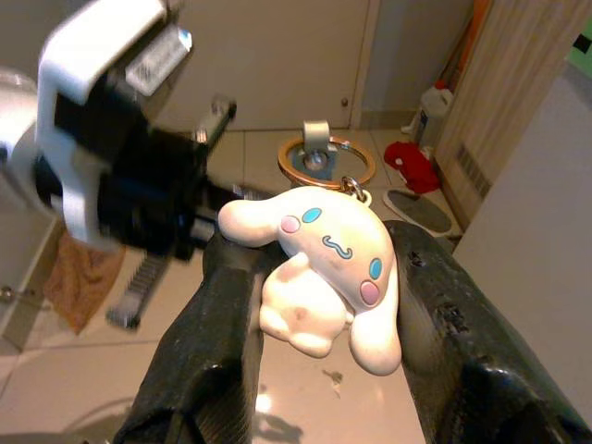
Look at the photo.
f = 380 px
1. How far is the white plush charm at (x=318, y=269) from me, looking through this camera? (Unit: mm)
It's about 84 mm away.
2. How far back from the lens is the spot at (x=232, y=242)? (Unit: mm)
Looks like 90 mm.
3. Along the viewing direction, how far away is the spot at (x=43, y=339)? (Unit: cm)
Looks like 94.8 cm.
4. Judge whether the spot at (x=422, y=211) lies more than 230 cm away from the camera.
no
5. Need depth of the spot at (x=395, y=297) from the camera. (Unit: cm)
Close to 8.1 cm.
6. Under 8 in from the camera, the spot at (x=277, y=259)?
yes
